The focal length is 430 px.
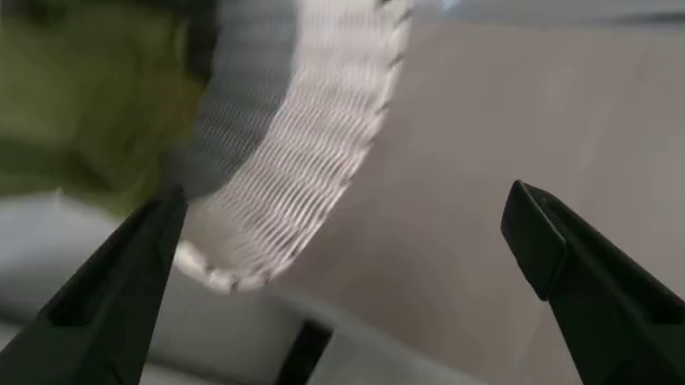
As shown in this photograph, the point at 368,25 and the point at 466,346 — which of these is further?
the point at 466,346

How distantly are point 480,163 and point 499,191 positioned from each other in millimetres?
80

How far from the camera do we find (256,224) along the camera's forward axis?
42.4 cm

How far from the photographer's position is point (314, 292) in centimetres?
90.4

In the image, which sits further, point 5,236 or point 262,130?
point 5,236

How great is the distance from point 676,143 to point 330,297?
685 mm

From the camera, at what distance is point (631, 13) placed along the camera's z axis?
1.042m

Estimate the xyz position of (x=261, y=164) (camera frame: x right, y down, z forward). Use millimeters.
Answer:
(-90, -31, 468)

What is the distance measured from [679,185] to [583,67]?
0.304 m

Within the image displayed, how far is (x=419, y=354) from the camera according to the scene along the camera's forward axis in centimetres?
76.5

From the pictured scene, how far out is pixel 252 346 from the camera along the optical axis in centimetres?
98.1

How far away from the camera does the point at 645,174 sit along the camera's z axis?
0.763 m

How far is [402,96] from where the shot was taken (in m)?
1.046

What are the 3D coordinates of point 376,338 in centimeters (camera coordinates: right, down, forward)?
(6.4, 27.9, 80.7)

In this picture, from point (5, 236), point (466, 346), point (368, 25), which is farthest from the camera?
point (466, 346)

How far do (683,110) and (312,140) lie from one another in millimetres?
726

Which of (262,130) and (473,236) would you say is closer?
(262,130)

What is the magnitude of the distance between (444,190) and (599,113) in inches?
12.65

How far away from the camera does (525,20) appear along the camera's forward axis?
3.321 ft

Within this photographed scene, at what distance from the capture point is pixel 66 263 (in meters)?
0.634

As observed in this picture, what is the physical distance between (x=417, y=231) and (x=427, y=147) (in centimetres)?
20.0

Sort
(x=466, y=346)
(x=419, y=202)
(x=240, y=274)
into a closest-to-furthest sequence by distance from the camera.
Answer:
1. (x=240, y=274)
2. (x=466, y=346)
3. (x=419, y=202)

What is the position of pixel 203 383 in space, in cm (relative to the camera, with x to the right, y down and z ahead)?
(-27.2, 37.3, 80.0)
